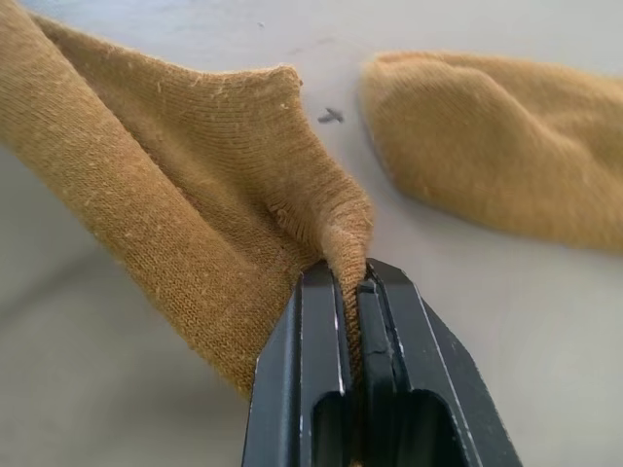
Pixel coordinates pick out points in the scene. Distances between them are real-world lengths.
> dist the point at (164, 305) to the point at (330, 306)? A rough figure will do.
They're about 4 centimeters apart.
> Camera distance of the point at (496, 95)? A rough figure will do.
Looks like 10 centimeters.
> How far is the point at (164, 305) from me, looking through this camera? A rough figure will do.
It's about 9 centimeters away.
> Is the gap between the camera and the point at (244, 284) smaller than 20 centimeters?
yes
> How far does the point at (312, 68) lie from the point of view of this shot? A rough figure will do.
About 15 centimeters.
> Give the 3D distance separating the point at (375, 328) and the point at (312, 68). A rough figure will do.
About 11 centimeters apart.
